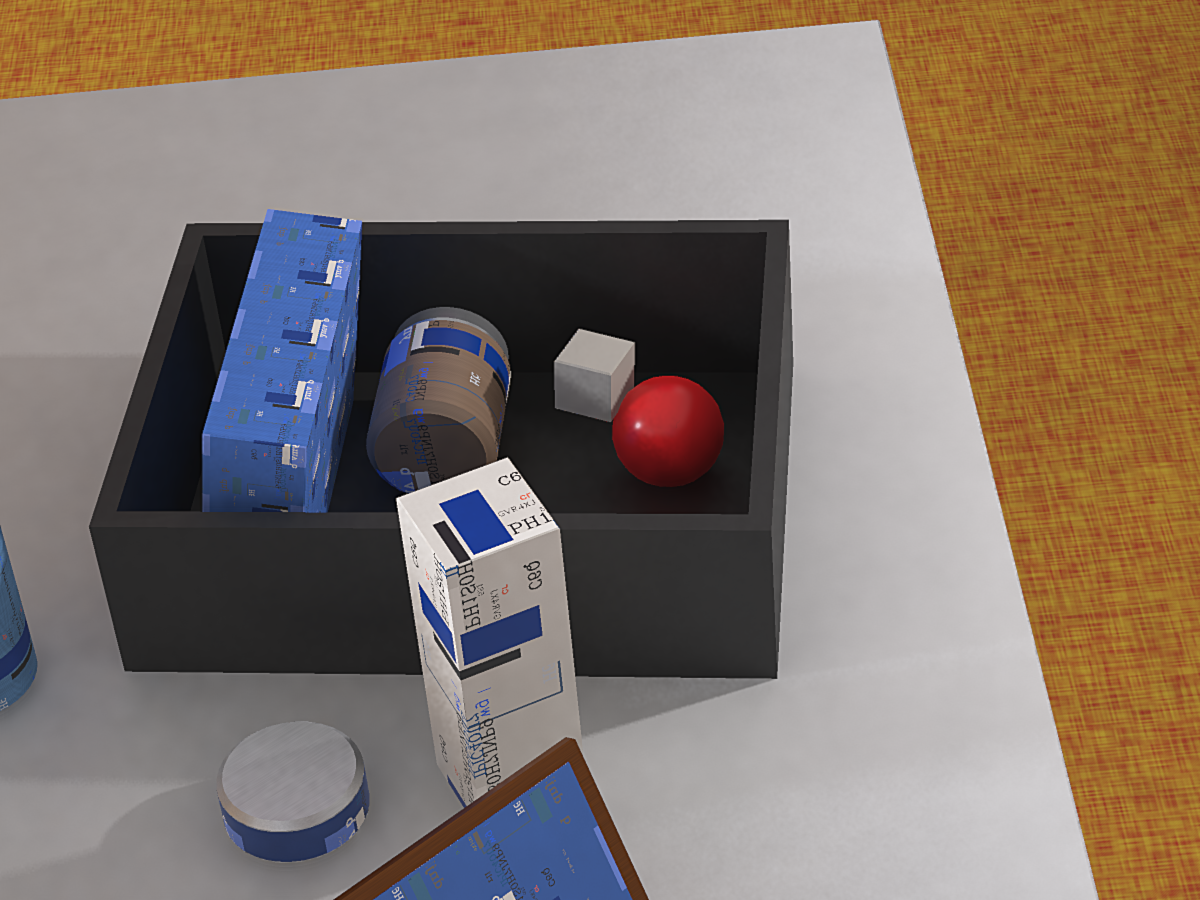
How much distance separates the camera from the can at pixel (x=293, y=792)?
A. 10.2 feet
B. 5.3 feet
B
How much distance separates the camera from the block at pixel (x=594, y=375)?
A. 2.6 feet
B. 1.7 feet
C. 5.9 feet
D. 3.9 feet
C
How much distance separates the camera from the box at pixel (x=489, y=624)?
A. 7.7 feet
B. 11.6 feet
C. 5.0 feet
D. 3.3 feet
C
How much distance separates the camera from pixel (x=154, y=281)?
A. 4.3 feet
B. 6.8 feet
B
